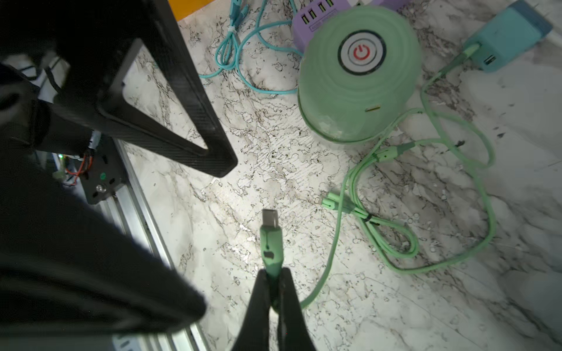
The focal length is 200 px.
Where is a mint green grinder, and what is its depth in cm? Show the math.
Location: (361, 60)
Edge pixels: (305, 52), (409, 96)
Size in pixels = √((409 - 305)² + (96 - 52)²) = 113 px
Physical size ≈ 7.7 cm
Depth = focal length × physical size / size in pixels = 200 × 7.7 / 113 = 13.6 cm
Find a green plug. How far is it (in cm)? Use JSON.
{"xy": [270, 230], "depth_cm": 8.1}
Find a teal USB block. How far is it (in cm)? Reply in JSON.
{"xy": [500, 49], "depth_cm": 19.0}
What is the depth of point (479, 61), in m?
0.207
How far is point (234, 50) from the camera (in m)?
0.280
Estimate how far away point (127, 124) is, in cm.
9.1
